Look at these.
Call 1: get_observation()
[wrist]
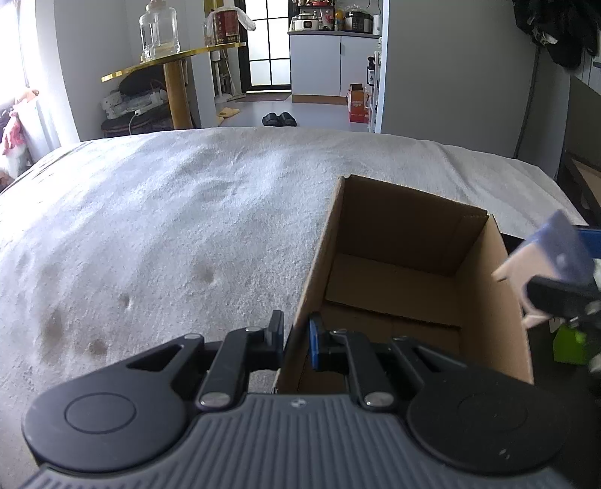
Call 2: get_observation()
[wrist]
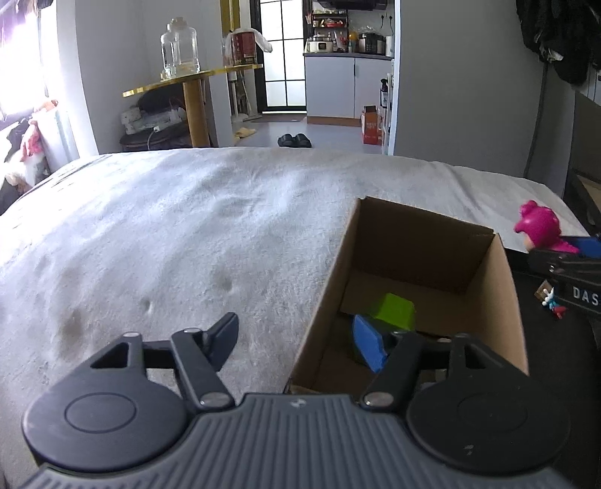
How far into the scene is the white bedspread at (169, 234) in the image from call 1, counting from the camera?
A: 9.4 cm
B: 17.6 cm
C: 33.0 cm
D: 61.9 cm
C
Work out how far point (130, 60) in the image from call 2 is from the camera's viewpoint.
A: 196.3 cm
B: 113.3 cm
B
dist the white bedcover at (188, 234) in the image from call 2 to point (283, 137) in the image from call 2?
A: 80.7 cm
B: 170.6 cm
B
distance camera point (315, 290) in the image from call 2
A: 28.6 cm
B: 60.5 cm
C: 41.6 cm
A
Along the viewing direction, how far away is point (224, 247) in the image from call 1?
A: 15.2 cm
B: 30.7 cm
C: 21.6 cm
B
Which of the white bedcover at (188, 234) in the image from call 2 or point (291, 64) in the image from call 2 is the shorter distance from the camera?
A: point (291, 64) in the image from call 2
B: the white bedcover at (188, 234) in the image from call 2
B
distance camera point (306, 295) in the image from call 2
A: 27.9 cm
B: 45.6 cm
A
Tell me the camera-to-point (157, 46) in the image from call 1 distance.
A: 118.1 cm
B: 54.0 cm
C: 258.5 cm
B
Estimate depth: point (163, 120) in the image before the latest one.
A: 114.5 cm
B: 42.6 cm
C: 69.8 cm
A
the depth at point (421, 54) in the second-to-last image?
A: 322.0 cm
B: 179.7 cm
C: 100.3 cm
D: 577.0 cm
C
